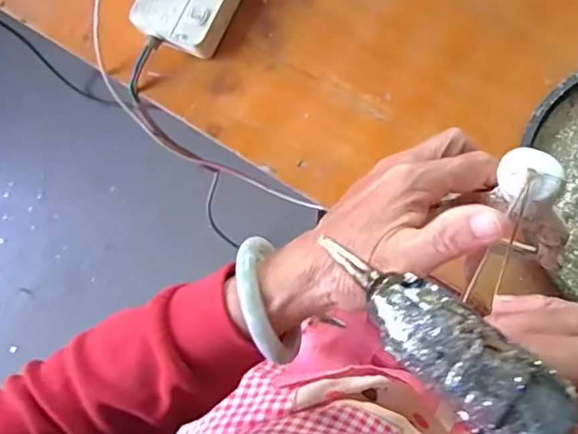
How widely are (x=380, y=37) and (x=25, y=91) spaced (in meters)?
0.942

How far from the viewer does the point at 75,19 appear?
0.509 metres

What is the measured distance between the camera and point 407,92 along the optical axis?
436 millimetres

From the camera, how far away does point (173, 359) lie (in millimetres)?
297

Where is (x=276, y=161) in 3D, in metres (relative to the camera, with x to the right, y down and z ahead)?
(-0.007, -0.048, 0.451)

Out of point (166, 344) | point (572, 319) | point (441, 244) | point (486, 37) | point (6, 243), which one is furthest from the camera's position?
point (6, 243)

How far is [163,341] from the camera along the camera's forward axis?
298 mm

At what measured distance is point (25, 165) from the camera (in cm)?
116.9

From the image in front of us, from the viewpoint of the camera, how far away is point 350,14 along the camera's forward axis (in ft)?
1.500

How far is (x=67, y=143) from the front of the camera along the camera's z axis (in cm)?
115.7

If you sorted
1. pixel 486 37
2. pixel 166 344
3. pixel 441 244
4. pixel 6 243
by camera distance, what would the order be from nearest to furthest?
pixel 441 244 → pixel 166 344 → pixel 486 37 → pixel 6 243

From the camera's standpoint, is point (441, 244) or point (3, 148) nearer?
point (441, 244)

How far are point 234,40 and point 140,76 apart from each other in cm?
8.5

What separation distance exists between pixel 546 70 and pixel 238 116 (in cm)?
27.1

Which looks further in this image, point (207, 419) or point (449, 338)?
point (207, 419)

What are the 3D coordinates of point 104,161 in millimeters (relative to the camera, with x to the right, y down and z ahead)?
(-354, -116, 1138)

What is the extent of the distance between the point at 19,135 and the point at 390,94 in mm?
962

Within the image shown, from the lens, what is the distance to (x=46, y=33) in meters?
0.510

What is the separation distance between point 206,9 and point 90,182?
2.540 feet

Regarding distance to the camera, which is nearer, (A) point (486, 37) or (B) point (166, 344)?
(B) point (166, 344)

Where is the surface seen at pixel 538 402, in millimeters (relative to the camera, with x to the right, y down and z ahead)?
(72, 53, 145)

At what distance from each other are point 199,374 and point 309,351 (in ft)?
0.657

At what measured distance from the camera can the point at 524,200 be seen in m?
0.226
